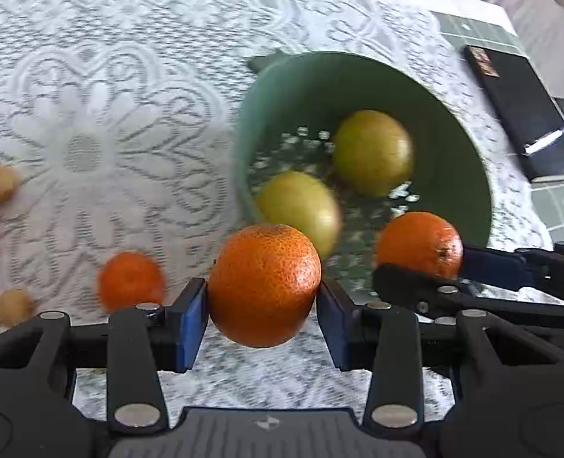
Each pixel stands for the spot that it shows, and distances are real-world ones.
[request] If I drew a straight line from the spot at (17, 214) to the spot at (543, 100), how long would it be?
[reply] Approximately 62.6 cm.
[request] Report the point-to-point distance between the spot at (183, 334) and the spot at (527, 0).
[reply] Approximately 98.7 cm.
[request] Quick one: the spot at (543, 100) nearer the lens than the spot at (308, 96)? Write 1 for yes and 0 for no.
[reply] 0
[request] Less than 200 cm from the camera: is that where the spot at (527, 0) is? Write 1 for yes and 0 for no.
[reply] 1
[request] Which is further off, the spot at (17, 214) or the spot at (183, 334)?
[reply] The spot at (17, 214).
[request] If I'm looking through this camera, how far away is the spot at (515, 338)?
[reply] Approximately 8.5 cm.
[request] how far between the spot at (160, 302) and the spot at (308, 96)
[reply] Approximately 19.3 cm.
